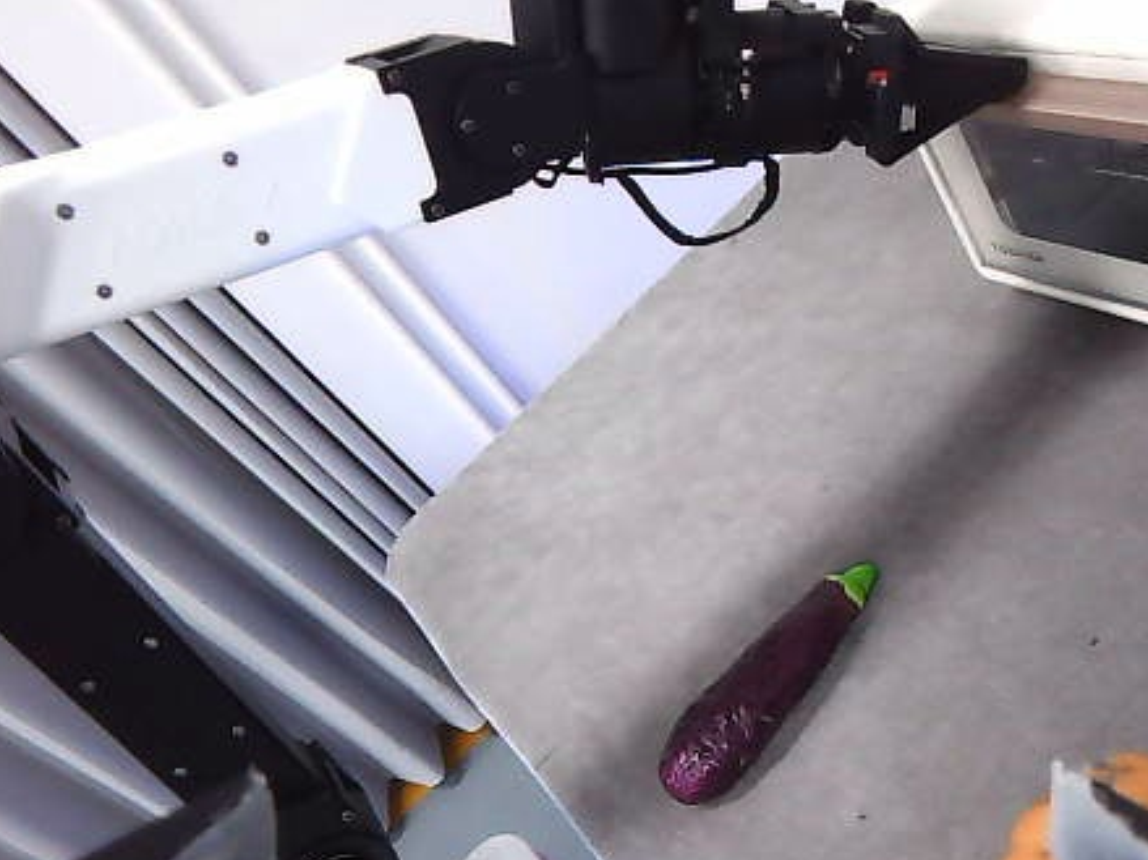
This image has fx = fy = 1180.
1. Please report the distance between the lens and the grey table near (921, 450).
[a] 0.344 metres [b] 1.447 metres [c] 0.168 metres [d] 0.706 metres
d
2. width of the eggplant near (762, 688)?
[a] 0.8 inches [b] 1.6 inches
b
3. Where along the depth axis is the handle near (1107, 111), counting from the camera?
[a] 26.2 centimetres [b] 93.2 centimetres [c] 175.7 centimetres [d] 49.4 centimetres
d
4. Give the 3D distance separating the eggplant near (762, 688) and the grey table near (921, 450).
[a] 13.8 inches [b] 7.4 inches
b
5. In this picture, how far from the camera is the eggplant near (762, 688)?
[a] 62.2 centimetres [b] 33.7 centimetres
a
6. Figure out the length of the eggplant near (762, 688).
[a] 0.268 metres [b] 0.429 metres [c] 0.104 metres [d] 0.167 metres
d
